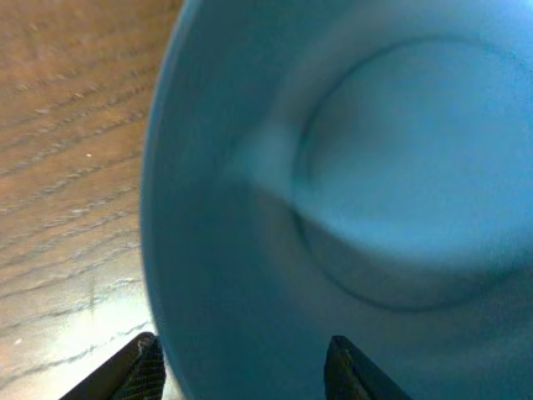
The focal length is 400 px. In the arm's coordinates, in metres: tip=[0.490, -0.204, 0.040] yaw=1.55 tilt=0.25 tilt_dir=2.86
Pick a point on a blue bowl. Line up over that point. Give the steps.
Blue bowl: at (389, 184)
Going straight down, the gripper lands at: (238, 366)
Error right in the image ≈ 0.053 m
Error up in the image ≈ 0.039 m
Image right, in the arm's axes = (cos(yaw), sin(yaw)) = (cos(1.55), sin(1.55)) = (0.021, 1.000)
Image up, in the arm's axes = (-sin(yaw), cos(yaw)) = (-1.000, 0.021)
Move = error right * image right + error up * image up = 0.053 * (0.021, 1.000) + 0.039 * (-1.000, 0.021) = (-0.038, 0.054) m
Goal = tip + move = (0.490, -0.204) + (-0.038, 0.054) = (0.452, -0.150) m
Distance to move = sqrt((-0.038)^2 + 0.054^2) = 0.066 m
Already lined up (within 0.02 m)? 0.066 >= 0.02, so no
